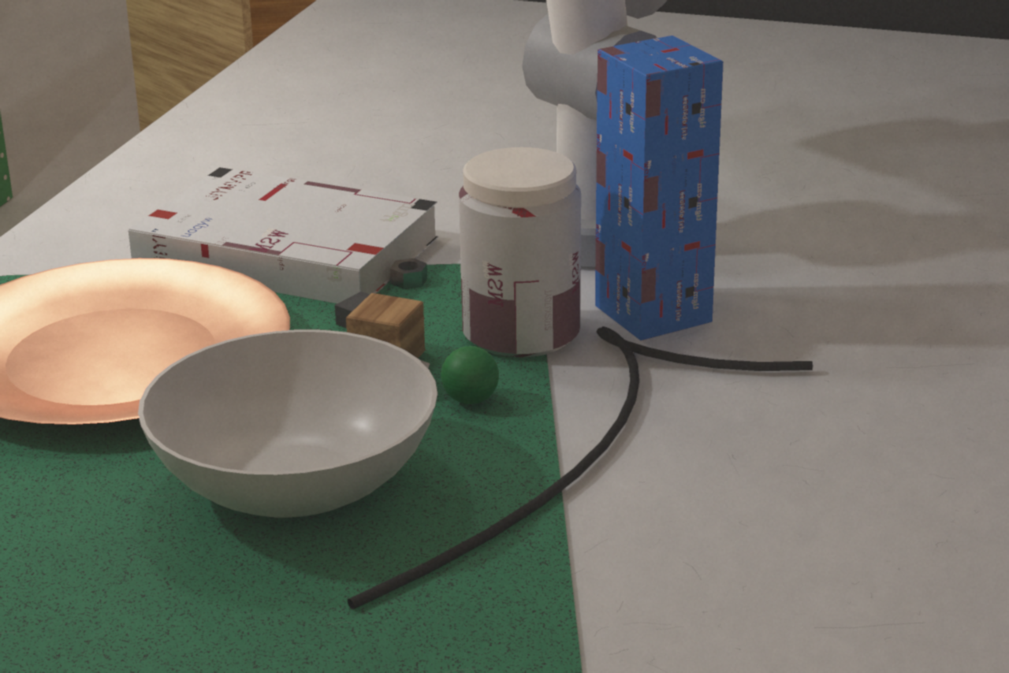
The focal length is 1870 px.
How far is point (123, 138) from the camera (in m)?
3.44
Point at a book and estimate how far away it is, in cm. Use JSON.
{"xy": [288, 232], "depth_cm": 147.0}
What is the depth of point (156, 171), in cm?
168.0
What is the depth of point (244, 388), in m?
1.25
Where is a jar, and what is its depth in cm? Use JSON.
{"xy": [520, 251], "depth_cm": 130.2}
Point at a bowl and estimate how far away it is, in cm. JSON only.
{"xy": [288, 419], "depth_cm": 124.6}
